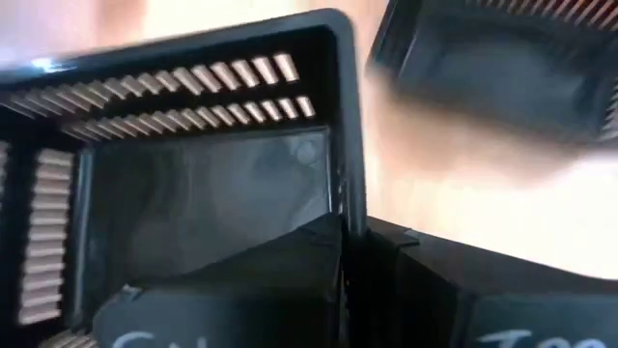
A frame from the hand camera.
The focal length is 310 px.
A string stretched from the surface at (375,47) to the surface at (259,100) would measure 0.116 m.
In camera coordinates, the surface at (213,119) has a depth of 0.200 m.
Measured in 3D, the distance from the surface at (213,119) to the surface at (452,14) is 0.198 m.
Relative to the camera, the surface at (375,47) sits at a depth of 0.238 m.
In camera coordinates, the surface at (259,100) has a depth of 0.173 m.
